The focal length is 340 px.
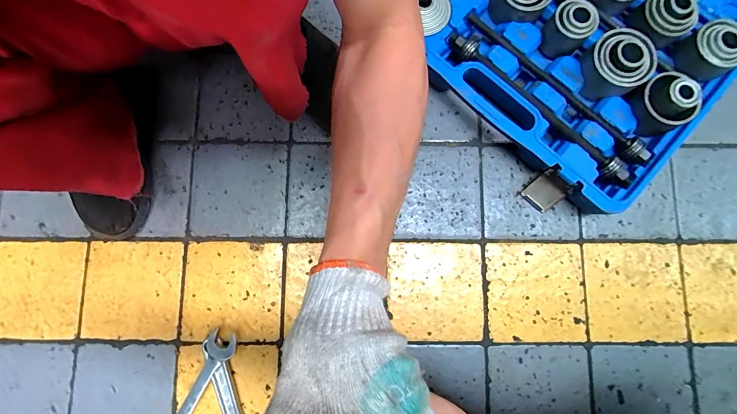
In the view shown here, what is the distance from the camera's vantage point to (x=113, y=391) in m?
0.500

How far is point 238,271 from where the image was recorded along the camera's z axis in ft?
1.714

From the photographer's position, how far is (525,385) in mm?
498

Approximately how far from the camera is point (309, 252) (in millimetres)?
526

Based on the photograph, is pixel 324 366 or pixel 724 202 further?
pixel 724 202

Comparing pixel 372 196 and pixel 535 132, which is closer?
pixel 372 196

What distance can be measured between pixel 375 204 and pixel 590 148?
1.416ft

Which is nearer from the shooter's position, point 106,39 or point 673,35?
point 106,39

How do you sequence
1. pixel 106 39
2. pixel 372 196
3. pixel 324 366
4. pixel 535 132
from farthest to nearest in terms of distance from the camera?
pixel 535 132, pixel 106 39, pixel 372 196, pixel 324 366

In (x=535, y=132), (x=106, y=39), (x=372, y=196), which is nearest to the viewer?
(x=372, y=196)

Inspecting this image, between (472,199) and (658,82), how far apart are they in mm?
324

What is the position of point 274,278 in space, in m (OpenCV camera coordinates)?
(-0.146, 0.111, 0.521)

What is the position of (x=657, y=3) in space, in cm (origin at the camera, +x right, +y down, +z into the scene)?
(47.2, -33.2, 54.7)

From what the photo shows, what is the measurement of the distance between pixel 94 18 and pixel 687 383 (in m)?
0.862

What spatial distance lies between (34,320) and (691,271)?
1.015m

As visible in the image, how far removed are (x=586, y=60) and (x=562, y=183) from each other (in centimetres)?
20.5

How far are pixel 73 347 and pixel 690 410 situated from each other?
3.015 feet

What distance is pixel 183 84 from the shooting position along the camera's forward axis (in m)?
0.559

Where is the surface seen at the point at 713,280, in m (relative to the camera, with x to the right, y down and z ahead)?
(0.533, 0.114, 0.518)

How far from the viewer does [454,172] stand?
21.54 inches

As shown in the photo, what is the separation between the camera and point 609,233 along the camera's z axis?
1.750 ft

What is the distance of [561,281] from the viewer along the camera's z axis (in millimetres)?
521

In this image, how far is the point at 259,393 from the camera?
49.6 centimetres
